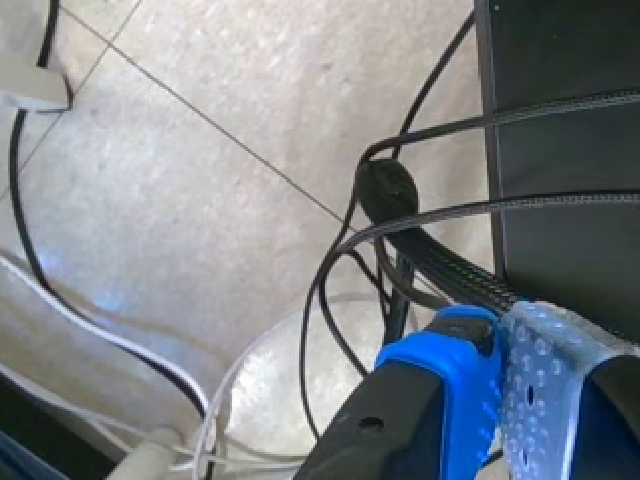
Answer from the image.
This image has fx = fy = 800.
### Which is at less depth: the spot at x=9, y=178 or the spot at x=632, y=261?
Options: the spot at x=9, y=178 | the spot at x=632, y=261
the spot at x=632, y=261

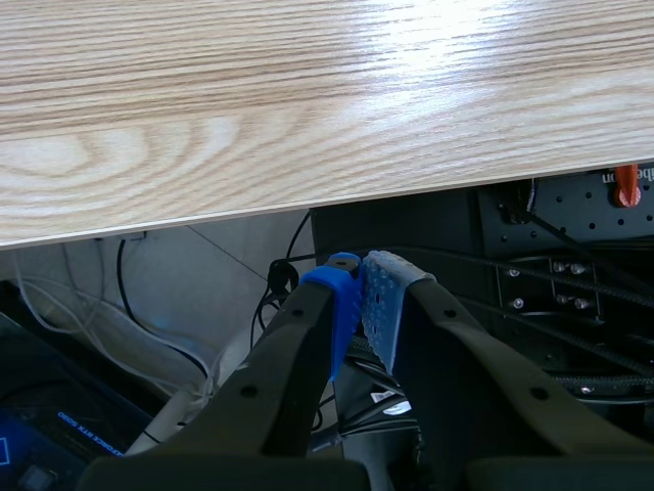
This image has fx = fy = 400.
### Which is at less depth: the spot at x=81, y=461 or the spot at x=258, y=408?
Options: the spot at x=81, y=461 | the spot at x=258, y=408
the spot at x=258, y=408

